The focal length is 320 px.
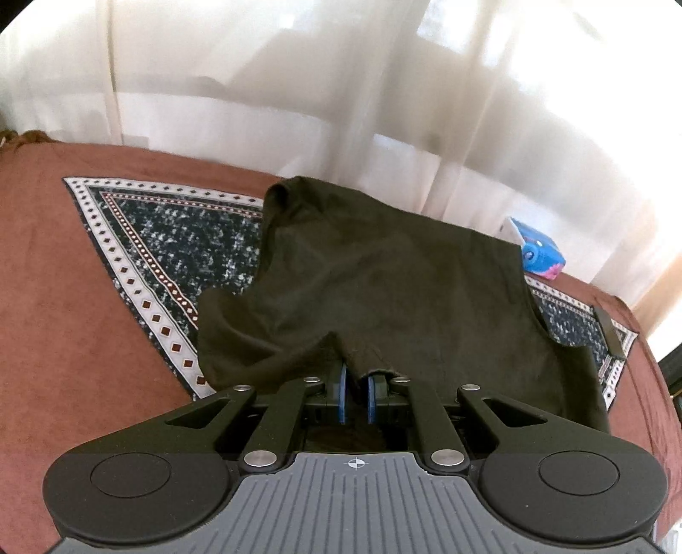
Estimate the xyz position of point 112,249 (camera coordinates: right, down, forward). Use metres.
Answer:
(-0.274, -0.042, 0.286)

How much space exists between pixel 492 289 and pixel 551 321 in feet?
0.501

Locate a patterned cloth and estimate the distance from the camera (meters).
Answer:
(171, 239), 0.327 meters

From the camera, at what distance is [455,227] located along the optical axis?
1.548 feet

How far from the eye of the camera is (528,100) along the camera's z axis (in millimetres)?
386

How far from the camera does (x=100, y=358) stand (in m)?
0.212

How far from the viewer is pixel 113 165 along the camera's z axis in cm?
38.7

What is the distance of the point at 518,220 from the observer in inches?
22.19

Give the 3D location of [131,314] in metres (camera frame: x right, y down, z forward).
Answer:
(-0.212, 0.027, 0.251)

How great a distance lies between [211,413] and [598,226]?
773 millimetres

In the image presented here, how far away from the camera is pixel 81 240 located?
27.8 cm

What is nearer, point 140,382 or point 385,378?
point 385,378

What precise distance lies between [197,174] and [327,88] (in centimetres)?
23.7

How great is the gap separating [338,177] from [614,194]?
1.909ft

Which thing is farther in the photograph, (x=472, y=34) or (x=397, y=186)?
(x=397, y=186)

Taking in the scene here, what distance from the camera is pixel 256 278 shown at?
0.320 meters

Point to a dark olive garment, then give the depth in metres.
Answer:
(383,294), 0.352 metres

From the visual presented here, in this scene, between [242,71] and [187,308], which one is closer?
[187,308]

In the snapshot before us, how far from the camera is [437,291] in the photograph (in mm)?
381
